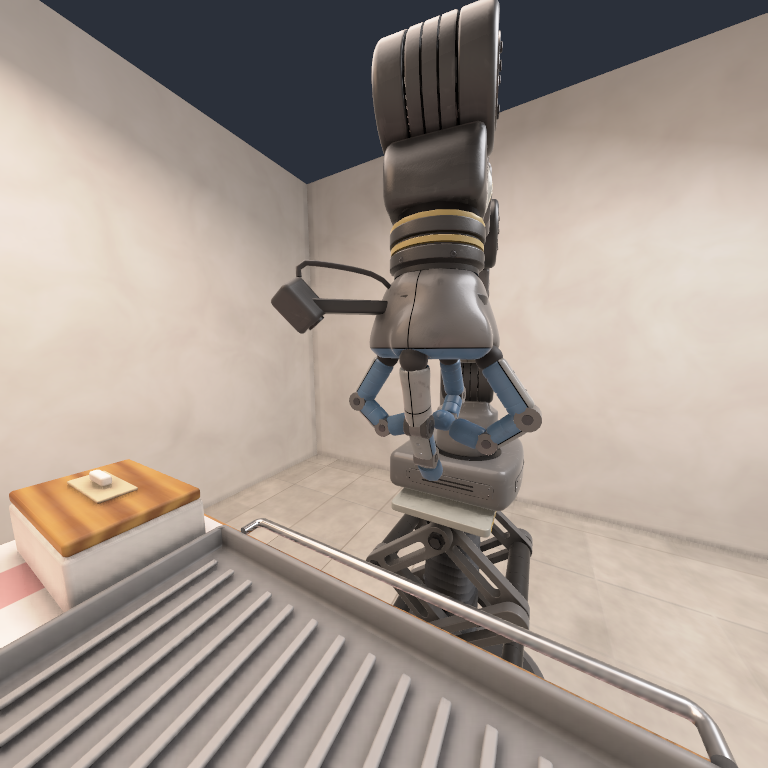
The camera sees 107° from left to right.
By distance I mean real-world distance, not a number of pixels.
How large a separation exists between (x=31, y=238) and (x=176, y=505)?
163.8 centimetres

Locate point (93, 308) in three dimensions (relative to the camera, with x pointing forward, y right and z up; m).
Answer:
(1.420, -1.461, 0.380)

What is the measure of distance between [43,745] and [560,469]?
222.3cm

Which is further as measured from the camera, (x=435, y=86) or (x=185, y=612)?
(x=185, y=612)

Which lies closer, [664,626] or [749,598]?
[664,626]

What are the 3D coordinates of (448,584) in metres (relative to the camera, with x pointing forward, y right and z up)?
(0.612, 0.140, -0.434)

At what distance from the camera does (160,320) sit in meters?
1.67

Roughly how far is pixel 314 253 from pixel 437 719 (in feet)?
9.62

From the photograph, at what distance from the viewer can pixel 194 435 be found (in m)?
1.88

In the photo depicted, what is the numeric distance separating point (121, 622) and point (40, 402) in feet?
5.06

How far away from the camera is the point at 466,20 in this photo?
5.31 inches

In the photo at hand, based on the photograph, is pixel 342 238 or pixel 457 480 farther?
pixel 342 238

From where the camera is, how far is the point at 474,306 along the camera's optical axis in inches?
6.08

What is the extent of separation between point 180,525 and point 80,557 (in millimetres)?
123

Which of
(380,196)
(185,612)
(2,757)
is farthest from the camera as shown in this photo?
(380,196)

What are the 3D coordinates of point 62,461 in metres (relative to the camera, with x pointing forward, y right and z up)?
(1.358, -1.546, -0.373)

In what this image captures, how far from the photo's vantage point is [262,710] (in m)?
0.29

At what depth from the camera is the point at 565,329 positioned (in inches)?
70.16

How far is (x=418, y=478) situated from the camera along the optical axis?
573mm

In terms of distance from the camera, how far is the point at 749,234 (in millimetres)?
1376

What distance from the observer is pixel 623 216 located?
1.59 metres

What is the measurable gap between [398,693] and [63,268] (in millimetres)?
2027

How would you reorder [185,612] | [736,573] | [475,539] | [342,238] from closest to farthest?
[185,612] → [475,539] → [736,573] → [342,238]
